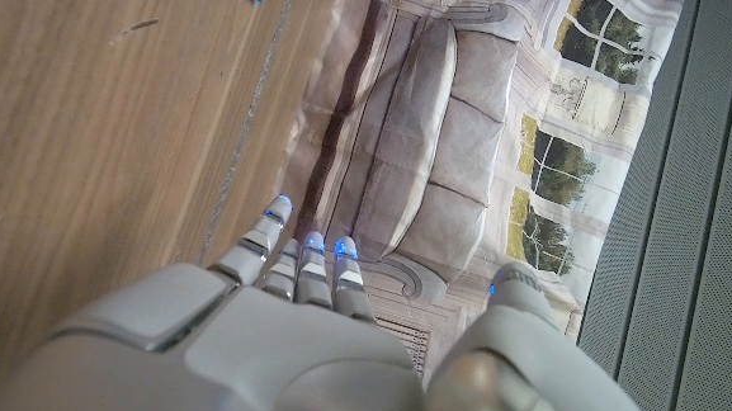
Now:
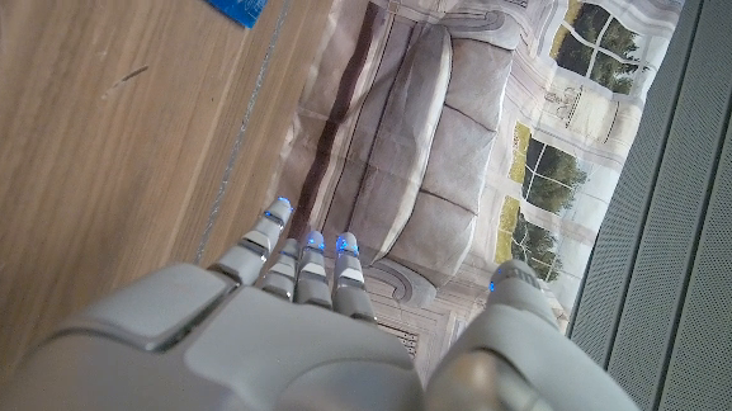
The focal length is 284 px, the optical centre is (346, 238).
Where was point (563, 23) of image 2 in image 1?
[567, 15]
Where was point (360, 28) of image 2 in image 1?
[364, 23]
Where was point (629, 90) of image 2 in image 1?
[635, 80]
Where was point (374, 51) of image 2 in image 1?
[378, 45]
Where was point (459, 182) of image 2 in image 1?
[468, 173]
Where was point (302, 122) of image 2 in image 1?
[307, 117]
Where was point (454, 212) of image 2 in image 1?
[464, 204]
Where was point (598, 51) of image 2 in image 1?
[602, 42]
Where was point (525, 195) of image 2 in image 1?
[534, 188]
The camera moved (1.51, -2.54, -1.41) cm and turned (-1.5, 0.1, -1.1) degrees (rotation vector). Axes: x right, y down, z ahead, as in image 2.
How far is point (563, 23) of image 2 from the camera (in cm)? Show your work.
In image 1: (567, 15)
Lens distortion: small, but non-square pixels can throw off triangulation
Depth ≈ 72.6 cm
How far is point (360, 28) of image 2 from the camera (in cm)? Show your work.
In image 1: (364, 23)
Lens distortion: small, but non-square pixels can throw off triangulation
Depth ≈ 66.7 cm
